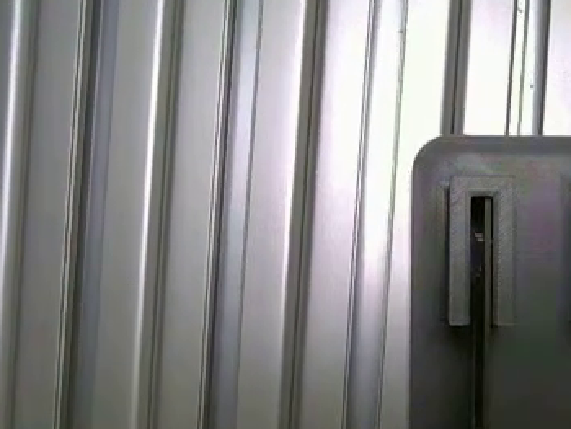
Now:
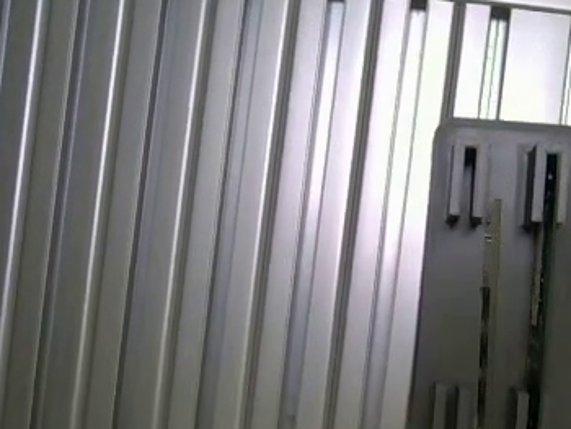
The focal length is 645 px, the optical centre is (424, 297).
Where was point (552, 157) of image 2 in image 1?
out of view
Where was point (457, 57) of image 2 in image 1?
[465, 25]
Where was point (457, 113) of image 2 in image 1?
[467, 119]
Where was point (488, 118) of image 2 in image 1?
[516, 127]
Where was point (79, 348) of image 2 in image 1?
out of view
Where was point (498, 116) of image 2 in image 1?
[537, 123]
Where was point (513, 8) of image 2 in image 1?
out of view
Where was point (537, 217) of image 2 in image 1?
out of view
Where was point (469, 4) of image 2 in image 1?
out of view
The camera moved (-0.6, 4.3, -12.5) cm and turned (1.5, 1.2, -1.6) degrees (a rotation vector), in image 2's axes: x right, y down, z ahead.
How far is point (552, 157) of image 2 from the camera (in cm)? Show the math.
In image 1: out of view, so can't triangulate
Depth by eye ≈ 27.9 cm
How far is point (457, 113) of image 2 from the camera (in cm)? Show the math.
In image 1: (467, 119)
Lens distortion: small
With the camera's turn undone = (467, 119) rotated by (-1.5, -1.2, 1.6) degrees = (458, 138)
Shift in y = 138 - 113 = 25 px
Pixels from centre = 138 - 297 = -159 px
Depth = (focal length * move down - pixels from centre * move ahead) / shift = (645 * 4.3 - (-159) * (-12.5)) / 25 = (2773.5 - 1987.5) / 25 = 786 / 25 = 31.4 cm
